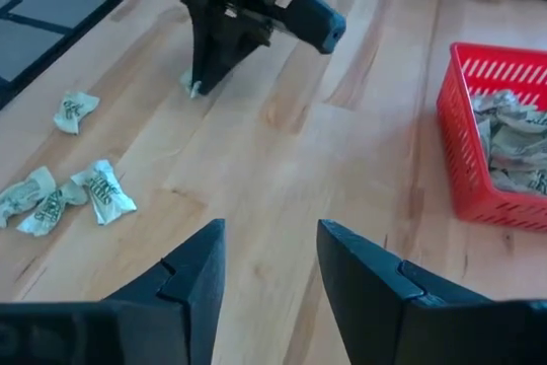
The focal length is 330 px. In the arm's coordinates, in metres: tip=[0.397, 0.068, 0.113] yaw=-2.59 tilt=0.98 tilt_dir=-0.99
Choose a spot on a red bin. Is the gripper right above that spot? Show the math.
Red bin: at (508, 142)
Going straight down, the gripper lands at: (272, 321)
Error right in the picture ≈ 0.180 m
Error up in the picture ≈ 0.118 m
Picture right, in the arm's axes = (cos(yaw), sin(yaw)) = (cos(-2.59), sin(-2.59)) = (-0.852, -0.524)
Picture up, in the arm's axes = (-sin(yaw), cos(yaw)) = (0.524, -0.852)
Move = error right · picture right + error up · picture up = 0.180 · (-0.852, -0.524) + 0.118 · (0.524, -0.852) = (-0.092, -0.195) m
Target = tip + move = (0.397, 0.068) + (-0.092, -0.195) = (0.305, -0.127) m
Length of the move = √((-0.092)² + (-0.195)²) = 0.216 m
Lined up (within 0.02 m)? 0.216 ≥ 0.02, so no
